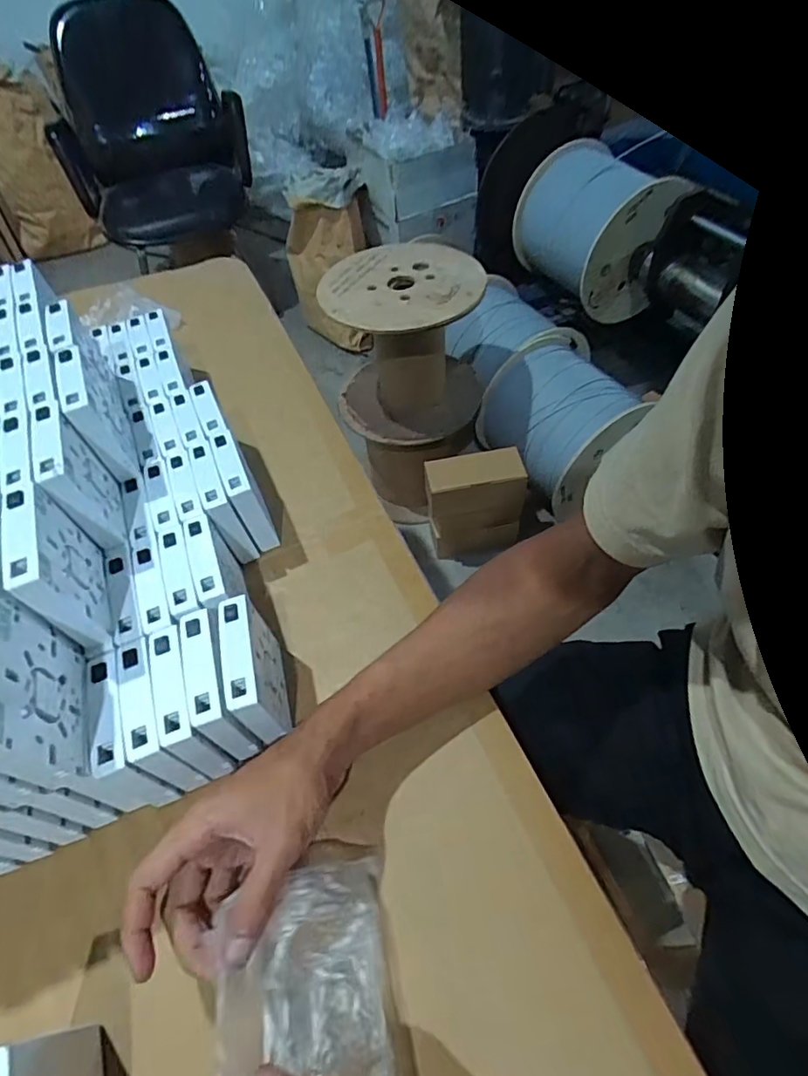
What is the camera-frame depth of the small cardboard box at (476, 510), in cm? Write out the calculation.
Edges: (476, 452), (476, 553)
Actual size across the line of sight ~ 24.1 cm
Apparent size = 553 - 452 = 101 px
Focal length ~ 540 px
Distance from the camera = focal length * actual size / apparent size = 540 * 24.1 / 101 = 128.9 cm
